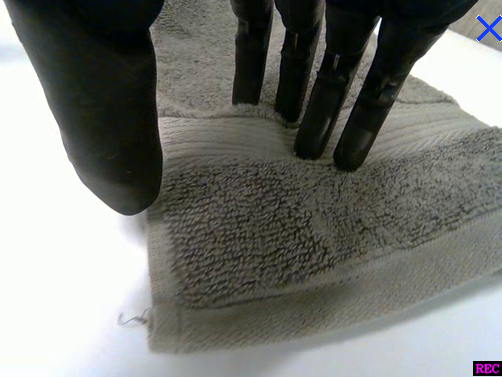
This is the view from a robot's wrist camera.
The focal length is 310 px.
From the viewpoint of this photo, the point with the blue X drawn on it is 57.7 centimeters away.
